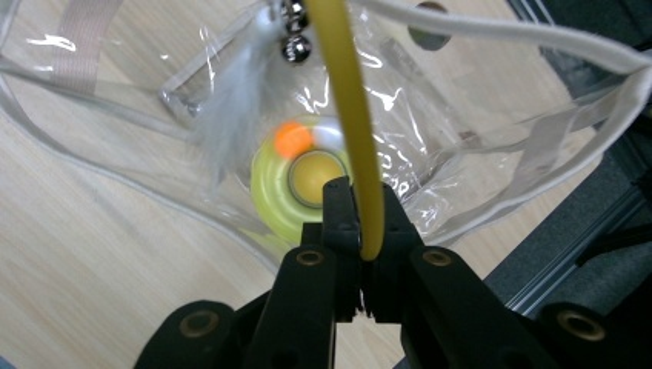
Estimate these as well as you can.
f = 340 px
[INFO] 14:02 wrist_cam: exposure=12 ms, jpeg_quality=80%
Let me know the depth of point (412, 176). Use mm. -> 348 mm
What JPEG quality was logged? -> 80%
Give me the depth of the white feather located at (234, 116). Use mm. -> 317 mm
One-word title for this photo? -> Gripper
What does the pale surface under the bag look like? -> It has a light wood-grain pattern.
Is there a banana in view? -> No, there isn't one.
